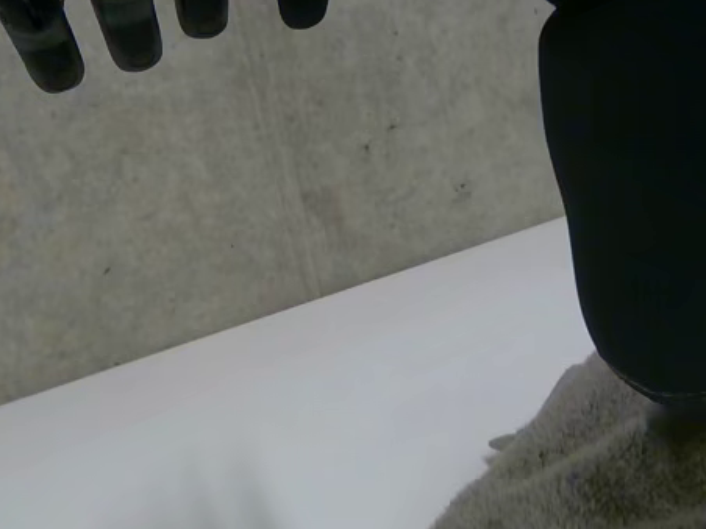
| farther of pixel x=422, y=266 and pixel x=216, y=41 | pixel x=422, y=266 |
| depth reading for pixel x=224, y=305 (cm) | 66.5 |
| pixel x=486, y=273 depth (cm) | 66.1 |
| direct distance pixel x=422, y=266–pixel x=361, y=13 (cm) | 29.6 |
| depth to pixel x=420, y=305 (cm) | 60.4 |
| point-to-point distance pixel x=224, y=305–pixel x=128, y=88 (cm) | 24.4 |
| pixel x=361, y=13 depth from viewpoint (cm) | 67.4 |
| camera-to-pixel x=128, y=88 distance (cm) | 59.5 |
